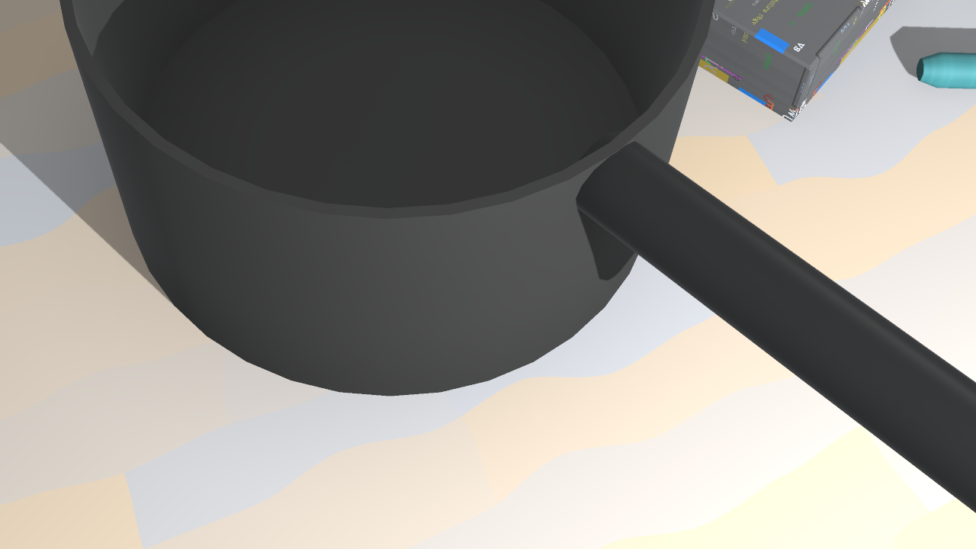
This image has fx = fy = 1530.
Which one is closer to the lens, point (x=755, y=387) or point (x=906, y=370), in this image? -> point (x=906, y=370)
I'd like the distance from the camera to point (x=404, y=205). -> 463 millimetres
What's the length of the vector from point (x=194, y=287) to point (x=404, y=205)? -> 76 millimetres
Checking: how far is point (x=216, y=325) from my camera right now? -> 429 millimetres
how far away is point (x=744, y=211) from the camera in this shot -> 473 millimetres
What distance separates point (x=282, y=400) from the camera? -> 431 millimetres
